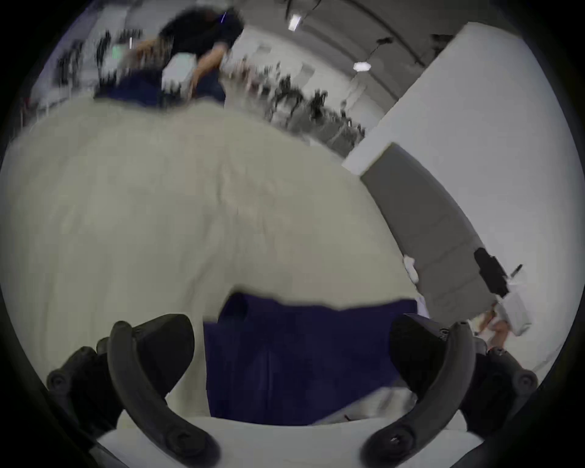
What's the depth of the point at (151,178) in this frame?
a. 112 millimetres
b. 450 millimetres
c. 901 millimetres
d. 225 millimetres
d. 225 millimetres
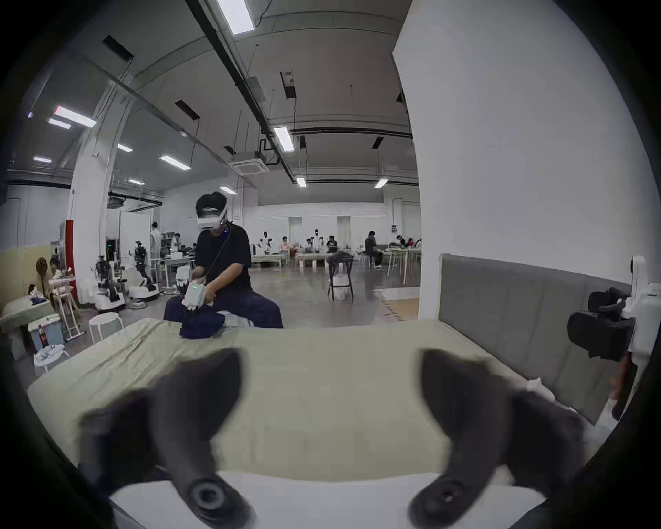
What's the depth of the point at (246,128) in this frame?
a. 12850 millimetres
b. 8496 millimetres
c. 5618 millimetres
c. 5618 millimetres
